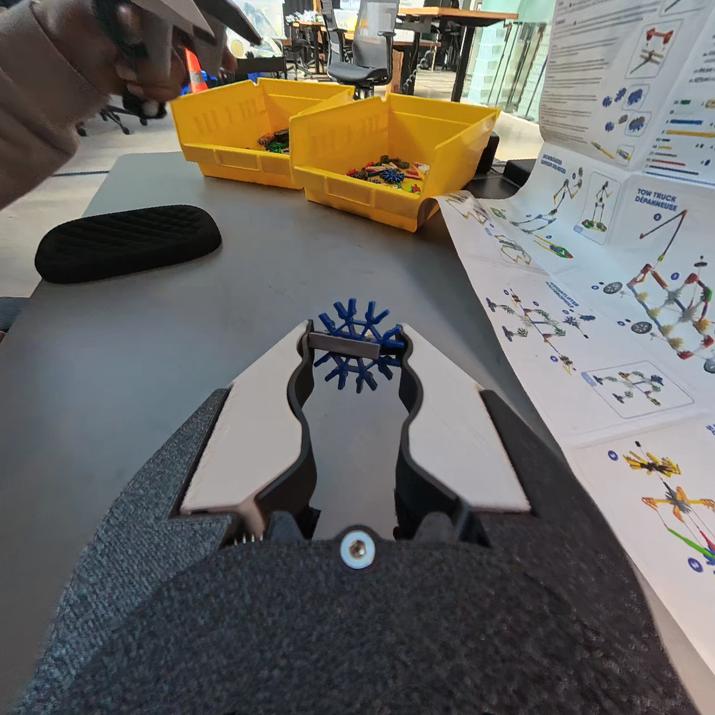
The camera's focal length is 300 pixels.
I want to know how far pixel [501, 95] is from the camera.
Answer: roughly 459.0 centimeters
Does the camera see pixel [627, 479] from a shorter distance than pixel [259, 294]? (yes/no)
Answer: yes
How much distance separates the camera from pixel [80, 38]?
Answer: roughly 26.3 centimeters
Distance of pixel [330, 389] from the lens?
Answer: roughly 23.5 centimeters
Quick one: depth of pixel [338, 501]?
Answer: roughly 18.0 centimeters
